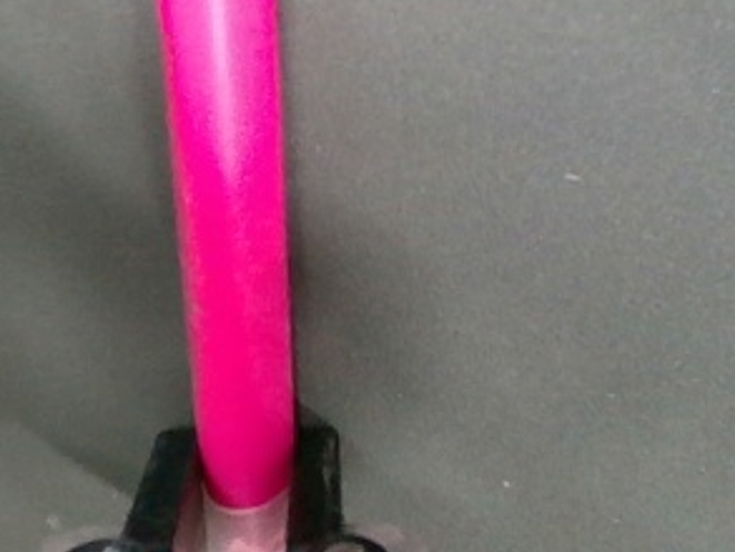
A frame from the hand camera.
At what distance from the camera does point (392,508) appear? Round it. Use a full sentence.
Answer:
Along the camera's viewing axis, point (392,508) is 0.17 meters out.
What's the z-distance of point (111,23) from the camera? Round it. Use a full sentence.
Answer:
The distance between the lens and point (111,23) is 0.13 meters.
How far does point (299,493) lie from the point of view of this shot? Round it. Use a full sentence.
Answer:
In this image, the depth of point (299,493) is roughly 0.14 meters.
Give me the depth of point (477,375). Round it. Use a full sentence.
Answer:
From the lens, point (477,375) is about 0.16 meters away.
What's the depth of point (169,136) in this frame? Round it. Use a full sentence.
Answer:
Point (169,136) appears at a camera distance of 0.13 meters.
